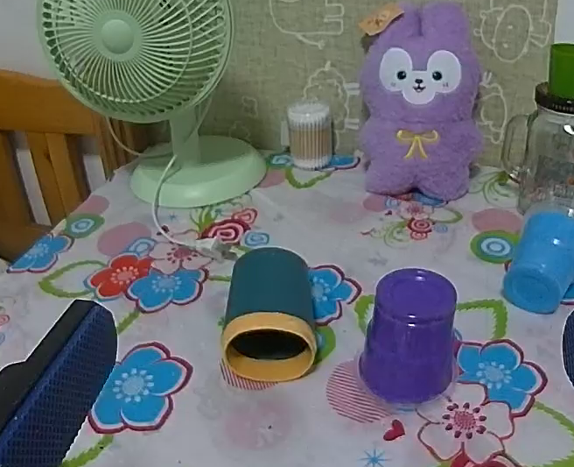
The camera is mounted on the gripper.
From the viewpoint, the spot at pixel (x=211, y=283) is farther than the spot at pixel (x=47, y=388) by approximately 408 millimeters.
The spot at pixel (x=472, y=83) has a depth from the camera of 556 millimeters.
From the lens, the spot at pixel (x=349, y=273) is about 495 millimeters away.
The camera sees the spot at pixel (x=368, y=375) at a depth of 371 millimeters.
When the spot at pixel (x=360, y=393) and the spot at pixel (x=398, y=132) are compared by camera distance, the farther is the spot at pixel (x=398, y=132).
